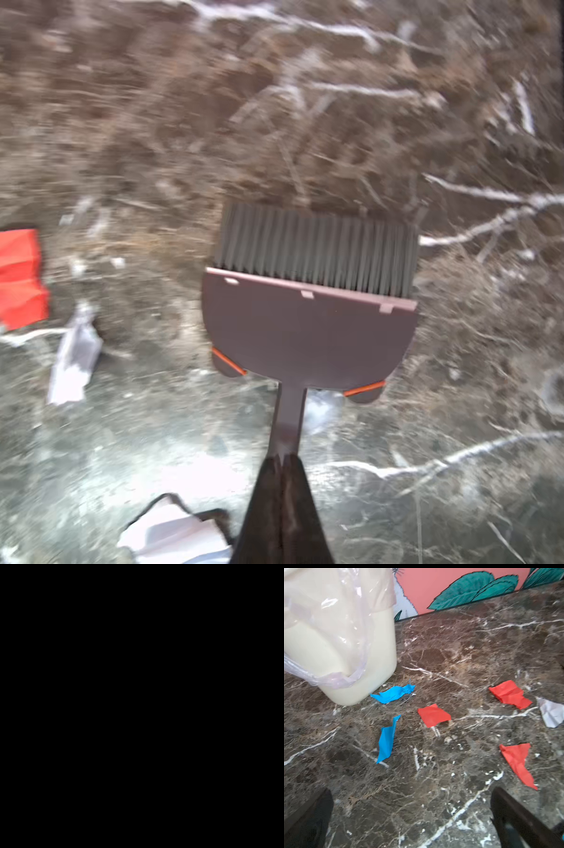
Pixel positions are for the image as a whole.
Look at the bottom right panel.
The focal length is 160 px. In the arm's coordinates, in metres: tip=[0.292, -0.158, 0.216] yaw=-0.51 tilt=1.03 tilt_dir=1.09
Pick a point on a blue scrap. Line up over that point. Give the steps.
Blue scrap: pixel (393, 693)
Where the gripper would land: (413, 808)
Offset right in the picture ≈ -0.041 m
Offset up in the picture ≈ 0.209 m
Picture right, in the arm's axes = (cos(yaw), sin(yaw)) = (cos(-0.51), sin(-0.51)) = (0.873, -0.488)
Picture up, in the arm's axes = (-sin(yaw), cos(yaw)) = (0.488, 0.873)
Move = offset right × picture right + offset up × picture up = -0.041 × (0.873, -0.488) + 0.209 × (0.488, 0.873) = (0.066, 0.202) m
Goal = tip + move = (0.292, -0.158) + (0.066, 0.202) = (0.358, 0.044) m
Distance to move = √(0.066² + 0.202²) = 0.213 m
Lined up before moving (within 0.02 m)? 0.213 ≥ 0.02, so no
